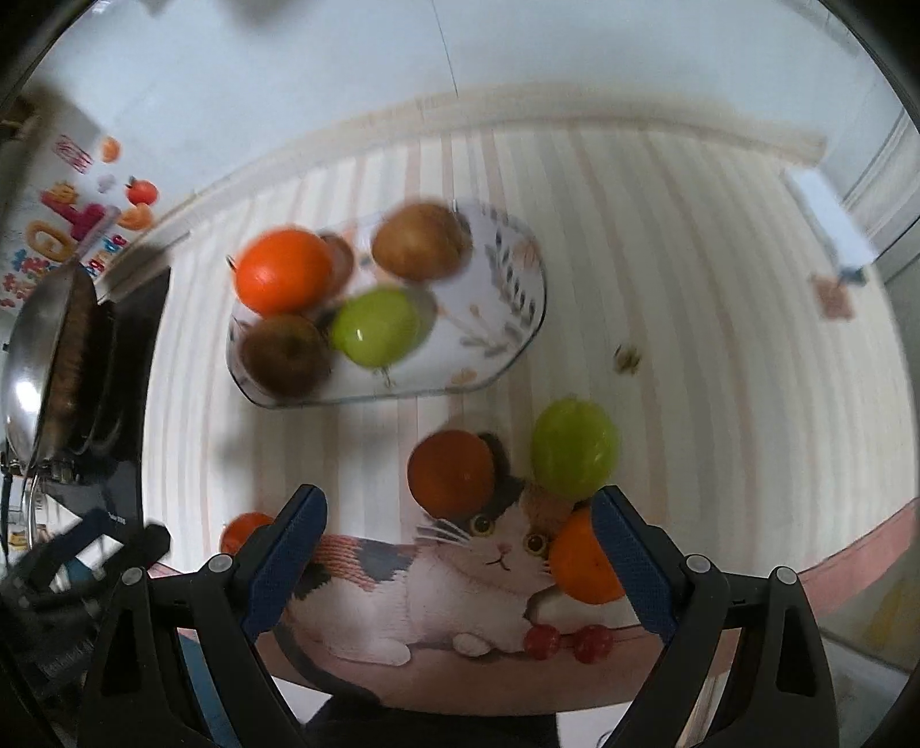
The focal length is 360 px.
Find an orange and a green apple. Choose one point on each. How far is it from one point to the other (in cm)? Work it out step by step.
Orange: at (587, 567), depth: about 17.2 cm
Green apple: at (377, 328), depth: about 22.0 cm
Offset in the image plane: about 18.6 cm
Depth offset = 22.0 - 17.2 = 4.8 cm
Distance = sqrt(offset in the image plane^2 + depth offset^2) = sqrt(18.6^2 + 4.8^2) = 19.2 cm
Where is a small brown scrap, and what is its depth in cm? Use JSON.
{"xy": [627, 360], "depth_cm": 23.7}
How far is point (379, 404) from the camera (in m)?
0.266
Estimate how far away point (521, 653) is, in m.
0.203
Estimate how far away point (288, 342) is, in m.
0.230
